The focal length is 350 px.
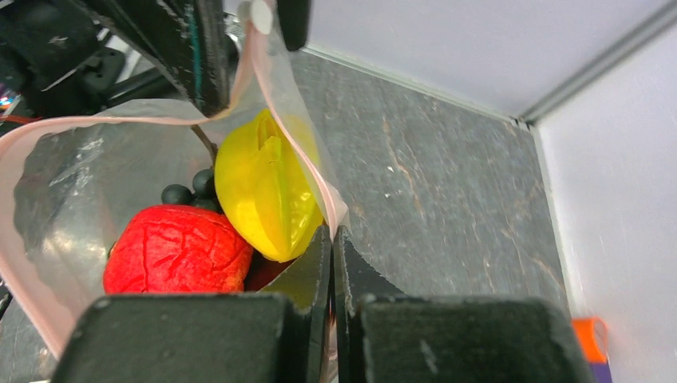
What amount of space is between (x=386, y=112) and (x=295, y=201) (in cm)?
45.3

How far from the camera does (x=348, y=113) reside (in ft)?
1.81

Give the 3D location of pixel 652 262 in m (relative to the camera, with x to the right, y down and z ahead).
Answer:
(0.443, 0.099, 0.480)

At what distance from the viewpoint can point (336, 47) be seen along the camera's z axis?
65.1 cm

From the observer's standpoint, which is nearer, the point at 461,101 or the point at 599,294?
the point at 599,294

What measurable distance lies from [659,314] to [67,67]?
751mm

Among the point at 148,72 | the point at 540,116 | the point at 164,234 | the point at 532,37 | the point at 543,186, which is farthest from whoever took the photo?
the point at 540,116

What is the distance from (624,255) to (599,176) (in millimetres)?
140

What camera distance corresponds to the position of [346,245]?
114 millimetres

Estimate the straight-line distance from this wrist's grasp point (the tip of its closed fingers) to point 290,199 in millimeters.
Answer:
28

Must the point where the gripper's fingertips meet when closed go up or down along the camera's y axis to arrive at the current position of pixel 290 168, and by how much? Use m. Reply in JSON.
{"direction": "up", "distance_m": 0.028}

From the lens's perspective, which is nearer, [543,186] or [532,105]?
[543,186]

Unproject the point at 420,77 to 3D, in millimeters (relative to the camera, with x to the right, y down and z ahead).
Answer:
(170, -234, 702)

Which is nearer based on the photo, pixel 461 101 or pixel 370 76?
pixel 370 76

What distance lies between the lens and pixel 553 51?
61.7 cm

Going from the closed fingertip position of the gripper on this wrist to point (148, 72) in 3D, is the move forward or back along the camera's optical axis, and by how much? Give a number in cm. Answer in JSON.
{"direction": "forward", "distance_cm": 28.0}

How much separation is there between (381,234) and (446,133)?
9.78 inches

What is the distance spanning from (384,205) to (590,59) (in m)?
0.48

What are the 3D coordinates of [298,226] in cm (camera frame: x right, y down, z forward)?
(-1.8, 1.6, 16.0)

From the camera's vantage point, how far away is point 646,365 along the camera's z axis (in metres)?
0.46

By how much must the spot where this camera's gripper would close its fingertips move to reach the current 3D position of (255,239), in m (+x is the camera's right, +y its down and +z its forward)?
(-0.037, 0.005, 0.012)

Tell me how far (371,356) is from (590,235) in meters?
0.69

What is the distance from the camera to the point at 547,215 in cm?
61.0

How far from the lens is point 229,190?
0.548 ft

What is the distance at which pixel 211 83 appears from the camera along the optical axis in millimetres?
130

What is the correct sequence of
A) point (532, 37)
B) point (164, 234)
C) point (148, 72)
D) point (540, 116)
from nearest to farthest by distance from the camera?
point (164, 234) < point (148, 72) < point (532, 37) < point (540, 116)

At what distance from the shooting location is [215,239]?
166mm
